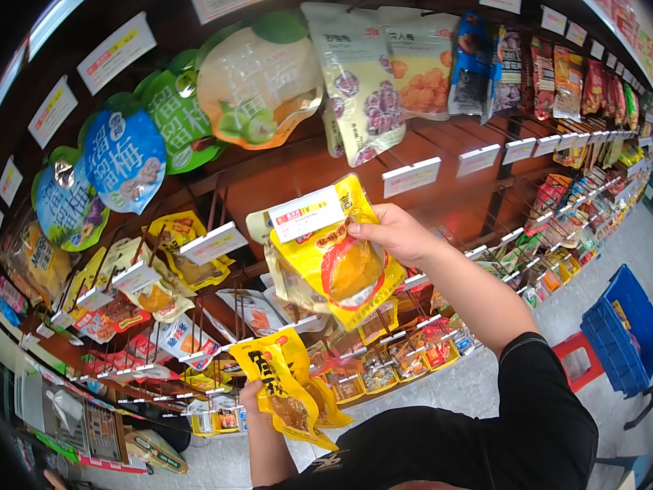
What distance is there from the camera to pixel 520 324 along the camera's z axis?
10.77 inches

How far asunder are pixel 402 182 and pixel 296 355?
0.969 feet

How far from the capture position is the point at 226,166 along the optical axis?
17.15 inches

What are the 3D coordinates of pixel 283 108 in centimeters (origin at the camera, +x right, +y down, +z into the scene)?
(-5.6, -17.2, 28.2)

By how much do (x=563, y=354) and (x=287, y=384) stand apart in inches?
80.31

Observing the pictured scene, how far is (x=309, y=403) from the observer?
0.31 metres

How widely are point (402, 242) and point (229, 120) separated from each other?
26.7 cm

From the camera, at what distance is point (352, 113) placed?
292mm

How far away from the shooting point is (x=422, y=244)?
0.32 m

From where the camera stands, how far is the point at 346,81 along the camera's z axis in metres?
0.27

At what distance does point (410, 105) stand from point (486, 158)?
0.645ft

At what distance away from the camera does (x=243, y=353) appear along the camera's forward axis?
0.40 m

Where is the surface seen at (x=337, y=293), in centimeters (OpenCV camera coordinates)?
(1.4, 6.6, 33.9)

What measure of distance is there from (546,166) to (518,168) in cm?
22.2

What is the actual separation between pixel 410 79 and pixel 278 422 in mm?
691

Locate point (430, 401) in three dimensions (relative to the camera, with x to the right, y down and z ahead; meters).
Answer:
(0.602, 0.930, 1.195)

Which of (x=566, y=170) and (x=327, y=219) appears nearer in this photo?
(x=327, y=219)

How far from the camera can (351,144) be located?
0.31m

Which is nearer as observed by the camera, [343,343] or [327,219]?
[327,219]

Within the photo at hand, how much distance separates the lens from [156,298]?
0.46m
